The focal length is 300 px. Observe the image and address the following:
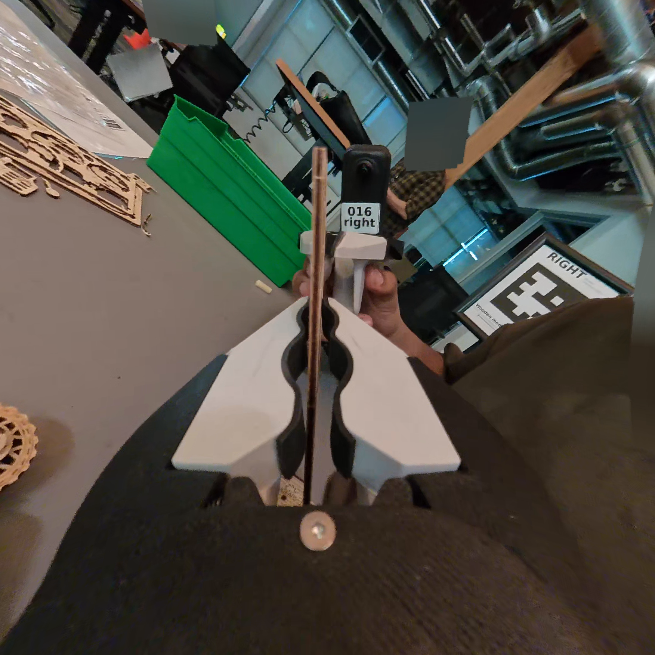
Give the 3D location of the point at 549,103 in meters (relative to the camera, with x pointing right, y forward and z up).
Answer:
(1.744, 2.380, 1.759)

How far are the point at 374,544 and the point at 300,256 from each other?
1.498 ft

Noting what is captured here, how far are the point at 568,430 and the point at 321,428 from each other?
215mm

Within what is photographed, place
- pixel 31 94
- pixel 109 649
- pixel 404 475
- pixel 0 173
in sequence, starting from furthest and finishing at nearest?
pixel 31 94, pixel 0 173, pixel 404 475, pixel 109 649

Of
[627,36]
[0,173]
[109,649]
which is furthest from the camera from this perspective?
[627,36]

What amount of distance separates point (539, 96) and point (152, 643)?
11.051 ft

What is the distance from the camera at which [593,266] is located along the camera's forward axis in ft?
2.402

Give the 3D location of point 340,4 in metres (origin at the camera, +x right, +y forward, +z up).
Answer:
(0.207, 4.613, 4.977)

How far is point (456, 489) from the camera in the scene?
6.1 cm

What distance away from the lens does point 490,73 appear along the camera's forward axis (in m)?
3.238

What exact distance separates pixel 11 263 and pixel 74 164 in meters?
0.169

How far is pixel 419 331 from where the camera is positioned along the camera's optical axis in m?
2.140

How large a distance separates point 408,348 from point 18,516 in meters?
0.354

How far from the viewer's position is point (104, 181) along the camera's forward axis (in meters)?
0.315

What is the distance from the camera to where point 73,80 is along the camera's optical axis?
434mm

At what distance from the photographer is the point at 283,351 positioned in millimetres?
96

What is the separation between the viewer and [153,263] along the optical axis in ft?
0.977

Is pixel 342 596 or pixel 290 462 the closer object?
pixel 342 596

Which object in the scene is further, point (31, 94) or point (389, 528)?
point (31, 94)

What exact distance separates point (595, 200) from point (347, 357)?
157.91 inches

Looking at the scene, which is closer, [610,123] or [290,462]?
[290,462]

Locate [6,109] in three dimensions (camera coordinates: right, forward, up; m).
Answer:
(-0.298, 0.274, 0.202)

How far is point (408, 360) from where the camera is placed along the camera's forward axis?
9.4 cm
